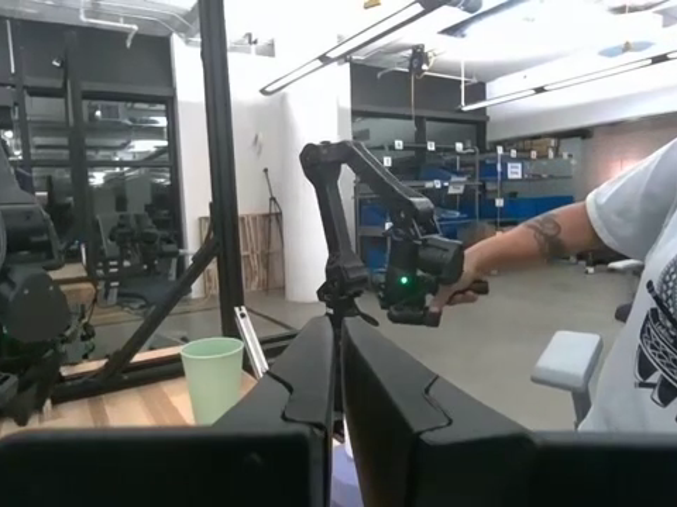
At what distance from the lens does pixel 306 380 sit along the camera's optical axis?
2.83 inches

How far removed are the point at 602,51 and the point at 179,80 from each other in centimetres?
425.6

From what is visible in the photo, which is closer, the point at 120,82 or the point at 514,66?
the point at 120,82

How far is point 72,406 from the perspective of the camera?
646 mm

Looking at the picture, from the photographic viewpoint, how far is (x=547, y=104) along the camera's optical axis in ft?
17.519

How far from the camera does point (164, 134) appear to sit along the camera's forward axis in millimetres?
4296

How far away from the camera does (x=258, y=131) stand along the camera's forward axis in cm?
460.0

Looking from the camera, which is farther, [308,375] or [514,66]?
[514,66]

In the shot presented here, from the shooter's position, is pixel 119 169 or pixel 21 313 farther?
pixel 119 169

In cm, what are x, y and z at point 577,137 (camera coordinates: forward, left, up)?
(548.7, -275.6, 134.6)

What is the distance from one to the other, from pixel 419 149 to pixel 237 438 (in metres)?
5.564

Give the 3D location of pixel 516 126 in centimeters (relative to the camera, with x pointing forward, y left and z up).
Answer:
(551.2, -207.7, 149.3)

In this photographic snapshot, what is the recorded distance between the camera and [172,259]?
81.16 inches

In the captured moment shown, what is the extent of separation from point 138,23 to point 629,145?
5219mm

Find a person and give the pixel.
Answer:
[655,268]

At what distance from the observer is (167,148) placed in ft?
14.109

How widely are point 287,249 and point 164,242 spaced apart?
2.749 meters

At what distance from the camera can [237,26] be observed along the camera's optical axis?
4033 mm
